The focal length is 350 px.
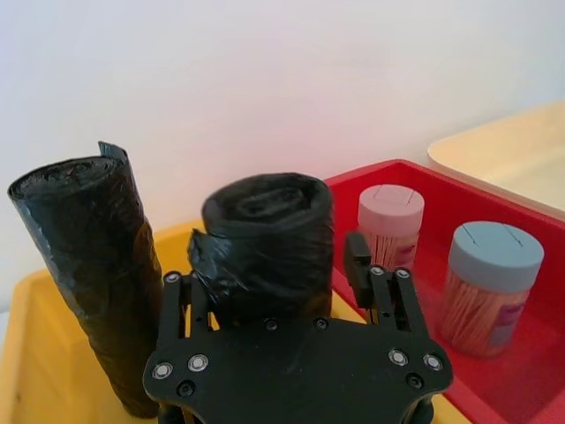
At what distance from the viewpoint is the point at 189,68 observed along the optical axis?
279 mm

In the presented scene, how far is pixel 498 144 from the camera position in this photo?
496 mm

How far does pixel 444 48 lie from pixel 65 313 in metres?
0.495

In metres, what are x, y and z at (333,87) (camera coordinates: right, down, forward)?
(0.054, -0.132, 0.363)

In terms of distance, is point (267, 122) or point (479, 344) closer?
point (479, 344)

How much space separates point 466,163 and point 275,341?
1.449 ft

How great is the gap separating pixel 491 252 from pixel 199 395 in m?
0.185

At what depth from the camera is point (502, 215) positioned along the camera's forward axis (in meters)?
0.292

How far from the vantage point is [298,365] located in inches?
4.20

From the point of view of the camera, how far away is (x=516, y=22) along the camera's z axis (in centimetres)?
48.7

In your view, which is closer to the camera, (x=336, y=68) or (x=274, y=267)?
(x=274, y=267)

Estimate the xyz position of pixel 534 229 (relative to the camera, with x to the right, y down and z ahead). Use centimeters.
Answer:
(20.0, 1.2, 27.2)

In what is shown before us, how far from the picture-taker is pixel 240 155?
12.95 inches

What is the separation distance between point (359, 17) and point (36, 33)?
0.926 feet

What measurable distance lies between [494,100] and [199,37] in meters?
0.480

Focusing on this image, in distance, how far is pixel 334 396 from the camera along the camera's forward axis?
0.098 m

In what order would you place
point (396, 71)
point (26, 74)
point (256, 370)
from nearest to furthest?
1. point (256, 370)
2. point (26, 74)
3. point (396, 71)

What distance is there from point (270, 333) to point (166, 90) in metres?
0.226

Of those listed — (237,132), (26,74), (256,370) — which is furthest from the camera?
(237,132)

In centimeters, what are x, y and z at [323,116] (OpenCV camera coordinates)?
(4.5, -10.3, 36.9)

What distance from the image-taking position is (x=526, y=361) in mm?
239

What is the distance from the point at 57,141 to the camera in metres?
0.246

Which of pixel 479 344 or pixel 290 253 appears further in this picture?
pixel 479 344
